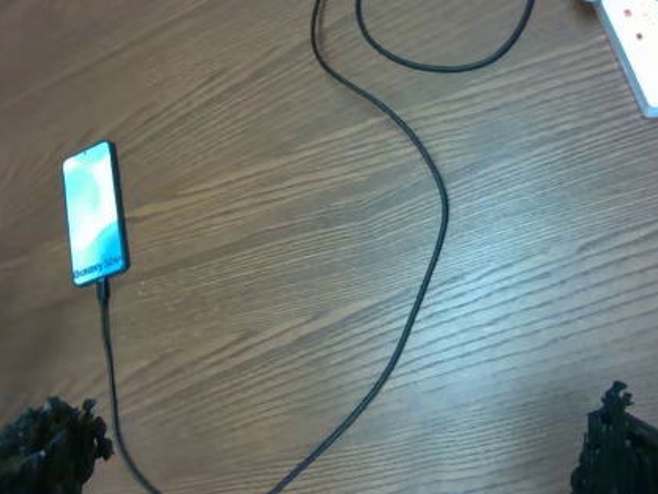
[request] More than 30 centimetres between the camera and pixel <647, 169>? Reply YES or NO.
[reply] YES
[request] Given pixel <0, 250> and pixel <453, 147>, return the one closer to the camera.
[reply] pixel <453, 147>
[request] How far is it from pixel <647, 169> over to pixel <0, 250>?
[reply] 71.0 centimetres
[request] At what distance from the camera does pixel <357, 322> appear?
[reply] 45.8 centimetres
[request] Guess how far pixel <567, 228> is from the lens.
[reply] 40.4 centimetres
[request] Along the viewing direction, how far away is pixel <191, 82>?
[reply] 57.3 centimetres
